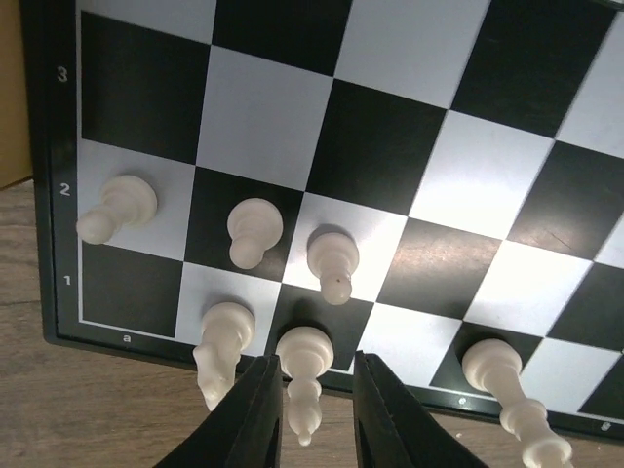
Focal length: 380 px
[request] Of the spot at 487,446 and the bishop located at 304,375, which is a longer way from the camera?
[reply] the spot at 487,446
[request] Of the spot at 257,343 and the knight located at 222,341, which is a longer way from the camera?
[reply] the spot at 257,343
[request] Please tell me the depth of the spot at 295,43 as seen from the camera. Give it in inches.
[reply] 3.7 inches
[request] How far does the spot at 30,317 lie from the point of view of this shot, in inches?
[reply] 5.9 inches
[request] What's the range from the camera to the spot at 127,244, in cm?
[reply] 11.7 centimetres
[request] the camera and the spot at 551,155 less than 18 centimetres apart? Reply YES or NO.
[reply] YES
